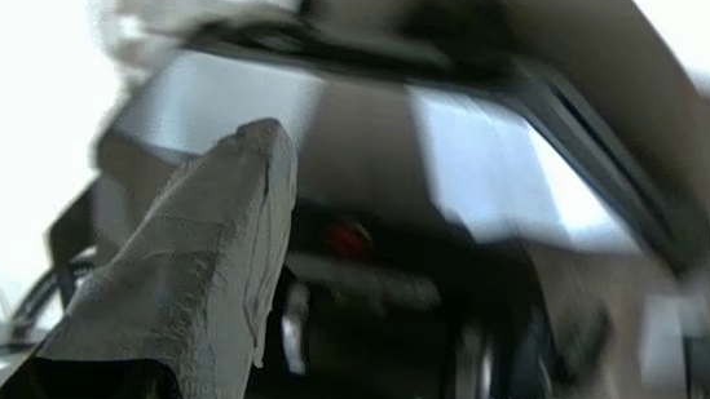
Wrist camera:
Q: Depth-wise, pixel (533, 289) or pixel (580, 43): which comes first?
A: pixel (533, 289)
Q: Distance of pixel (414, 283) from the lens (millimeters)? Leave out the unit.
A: 573
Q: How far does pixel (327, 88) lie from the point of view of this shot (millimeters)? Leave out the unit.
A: 528
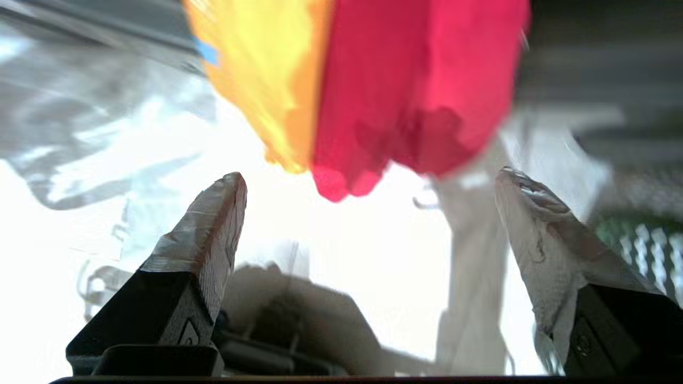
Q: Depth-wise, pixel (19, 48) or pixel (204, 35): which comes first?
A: pixel (204, 35)
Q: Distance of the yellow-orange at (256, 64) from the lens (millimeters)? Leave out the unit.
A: 219
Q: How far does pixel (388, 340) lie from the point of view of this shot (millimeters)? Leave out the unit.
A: 657
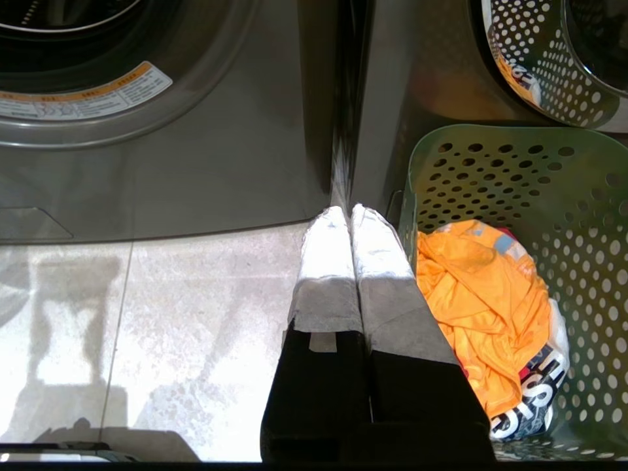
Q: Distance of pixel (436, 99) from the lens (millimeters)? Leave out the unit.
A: 501
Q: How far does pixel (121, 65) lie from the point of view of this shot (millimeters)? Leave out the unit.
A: 489
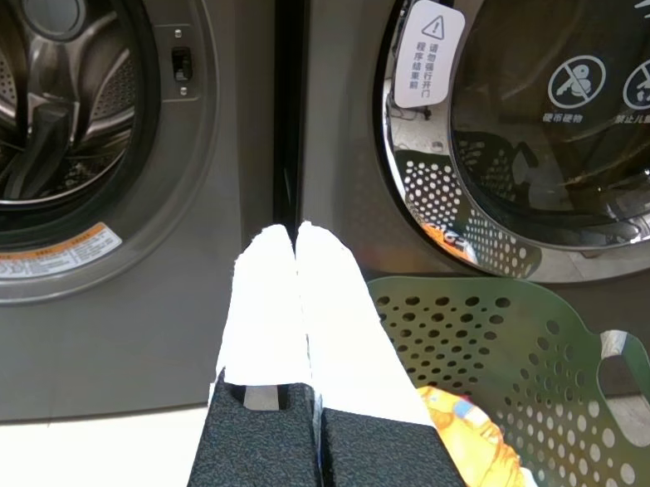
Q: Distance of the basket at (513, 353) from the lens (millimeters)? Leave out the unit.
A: 789
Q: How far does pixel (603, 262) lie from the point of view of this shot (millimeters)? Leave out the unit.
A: 734
